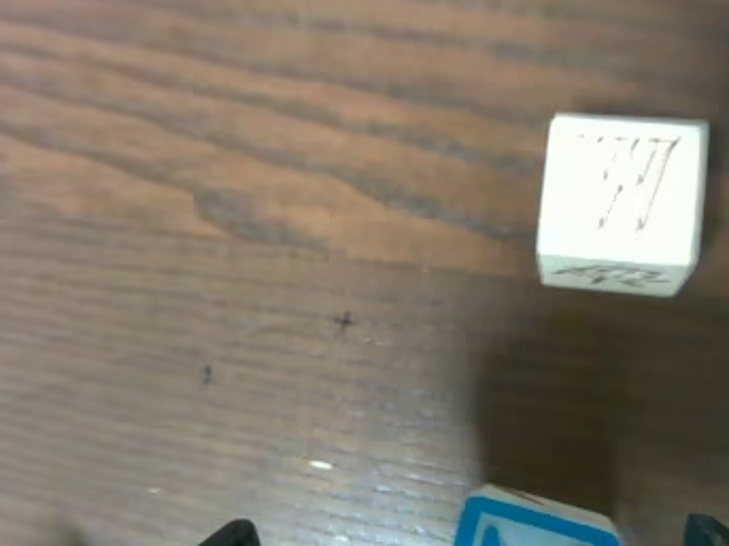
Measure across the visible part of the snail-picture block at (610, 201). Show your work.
Real span: about 3.0 cm
Edge pixels: (543, 195), (700, 211)
Apparent span = sqrt((700 - 543)^2 + (211 - 195)^2) = 158 px
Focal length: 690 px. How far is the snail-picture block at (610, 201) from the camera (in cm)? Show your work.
Depth = focal length * real span / apparent span = 690 * 3.0 / 158 = 13.1 cm
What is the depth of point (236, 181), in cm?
18.2
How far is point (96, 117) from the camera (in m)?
0.193
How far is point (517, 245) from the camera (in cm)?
16.8
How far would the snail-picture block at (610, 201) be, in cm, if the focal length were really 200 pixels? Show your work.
Depth = focal length * real span / apparent span = 200 * 3.0 / 158 = 3.8 cm
